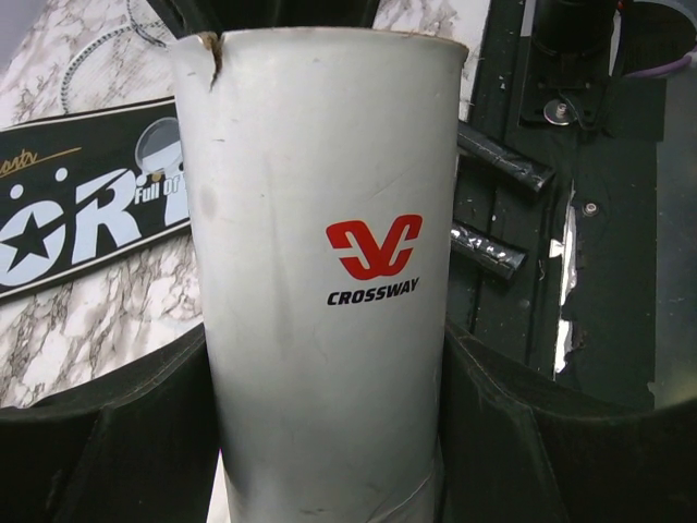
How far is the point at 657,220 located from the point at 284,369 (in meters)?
0.350

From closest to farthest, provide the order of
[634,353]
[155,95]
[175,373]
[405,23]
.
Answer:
1. [175,373]
2. [634,353]
3. [405,23]
4. [155,95]

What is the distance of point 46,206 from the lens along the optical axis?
0.484 m

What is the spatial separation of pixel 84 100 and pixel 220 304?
0.624m

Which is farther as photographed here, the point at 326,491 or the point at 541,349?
the point at 541,349

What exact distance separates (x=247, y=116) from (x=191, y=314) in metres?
0.360

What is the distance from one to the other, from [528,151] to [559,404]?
1.155ft

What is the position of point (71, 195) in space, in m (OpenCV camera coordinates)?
(-0.318, -0.081, 0.479)

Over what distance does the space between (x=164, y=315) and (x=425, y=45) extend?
39.3 cm

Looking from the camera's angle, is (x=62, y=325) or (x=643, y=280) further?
(x=62, y=325)

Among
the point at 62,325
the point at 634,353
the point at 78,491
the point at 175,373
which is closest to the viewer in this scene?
the point at 78,491

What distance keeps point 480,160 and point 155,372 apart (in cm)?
34.1

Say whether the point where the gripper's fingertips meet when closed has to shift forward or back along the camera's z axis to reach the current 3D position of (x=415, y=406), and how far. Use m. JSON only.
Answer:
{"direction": "back", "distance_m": 0.049}

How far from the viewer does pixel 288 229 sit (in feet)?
0.255

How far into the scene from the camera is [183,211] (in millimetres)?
422

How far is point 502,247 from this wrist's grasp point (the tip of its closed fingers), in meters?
0.216

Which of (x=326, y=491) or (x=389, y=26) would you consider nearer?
(x=326, y=491)

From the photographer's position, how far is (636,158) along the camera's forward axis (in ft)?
1.140

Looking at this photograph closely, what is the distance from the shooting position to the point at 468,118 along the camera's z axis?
16.03 inches

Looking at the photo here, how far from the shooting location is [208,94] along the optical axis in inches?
2.92

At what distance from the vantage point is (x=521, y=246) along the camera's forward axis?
348mm

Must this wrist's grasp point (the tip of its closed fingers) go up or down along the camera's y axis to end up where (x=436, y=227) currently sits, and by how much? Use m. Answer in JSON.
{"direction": "up", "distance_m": 0.027}

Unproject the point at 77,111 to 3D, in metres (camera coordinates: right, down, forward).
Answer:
(-0.363, -0.206, 0.559)

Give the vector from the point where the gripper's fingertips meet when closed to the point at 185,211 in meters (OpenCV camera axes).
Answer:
(-0.158, -0.073, 0.272)

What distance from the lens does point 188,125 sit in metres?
0.081

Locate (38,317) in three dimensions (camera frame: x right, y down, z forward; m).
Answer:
(-0.329, 0.053, 0.444)

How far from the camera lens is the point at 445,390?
0.114 m
